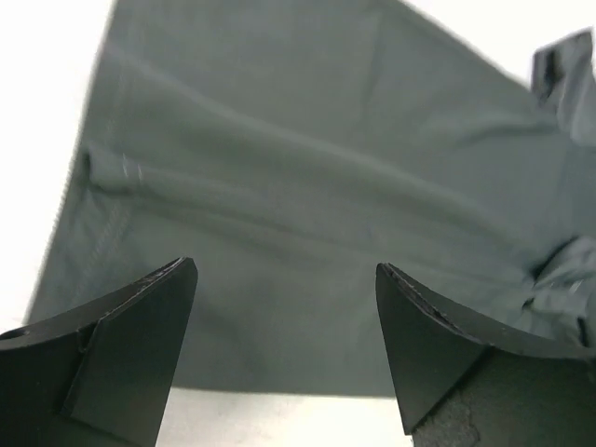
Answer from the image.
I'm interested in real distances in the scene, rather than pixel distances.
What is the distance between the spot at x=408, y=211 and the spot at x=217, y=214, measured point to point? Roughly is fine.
around 15 cm
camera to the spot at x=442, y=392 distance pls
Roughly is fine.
around 8 cm
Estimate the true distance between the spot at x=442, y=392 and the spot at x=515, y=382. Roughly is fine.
around 3 cm
